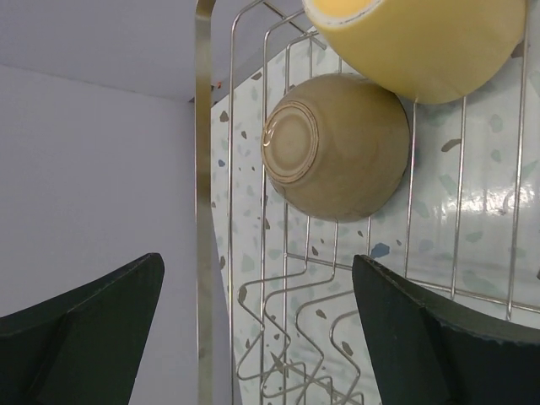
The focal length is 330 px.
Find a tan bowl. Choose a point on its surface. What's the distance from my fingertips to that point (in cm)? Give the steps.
Where the fingertips would meet: at (257, 259), depth ≈ 14.8 cm
Tan bowl: at (337, 144), depth ≈ 20.0 cm
Forward = object depth - fingertip depth = 20.0 - 14.8 = 5.2 cm
Right of the fingertips ≈ 4.6 cm
Down from the fingertips ≈ -6.1 cm
Distance = sqrt(forward^2 + right^2 + down^2) = sqrt(5.2^2 + 4.6^2 + (-6.1)^2) = 9.2 cm
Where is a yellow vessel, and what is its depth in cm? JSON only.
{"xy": [426, 39], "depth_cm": 12.9}
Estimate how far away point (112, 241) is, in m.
0.387
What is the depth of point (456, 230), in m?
0.222
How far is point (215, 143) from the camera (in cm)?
43.3
